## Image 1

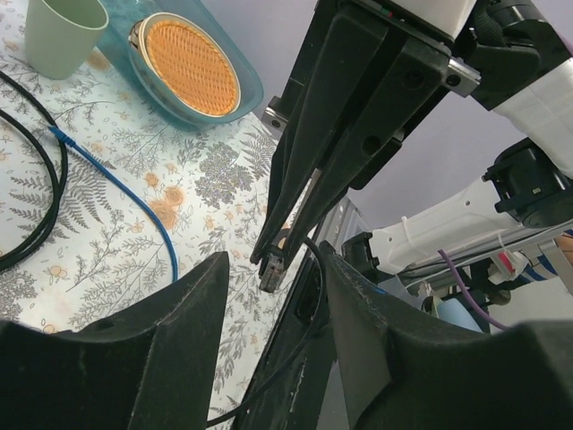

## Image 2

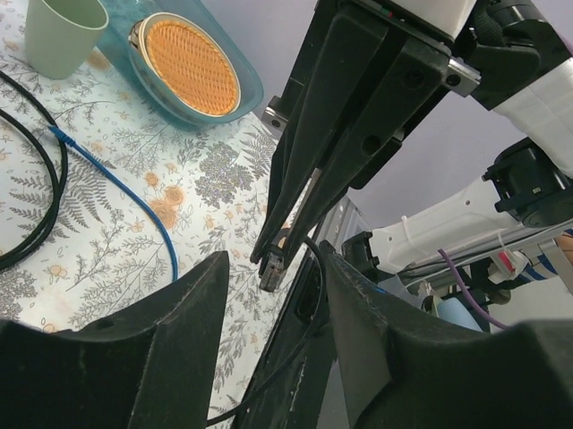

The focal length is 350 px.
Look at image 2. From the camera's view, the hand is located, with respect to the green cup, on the right.
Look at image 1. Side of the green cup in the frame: left.
